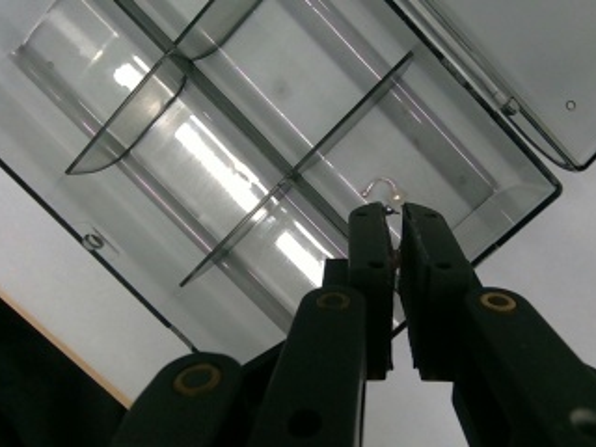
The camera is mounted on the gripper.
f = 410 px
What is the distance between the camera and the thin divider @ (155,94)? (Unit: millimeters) around 153 millimeters
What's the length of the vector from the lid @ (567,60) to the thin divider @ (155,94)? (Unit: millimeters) around 156 millimeters
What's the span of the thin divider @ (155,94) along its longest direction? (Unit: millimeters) around 58 millimeters
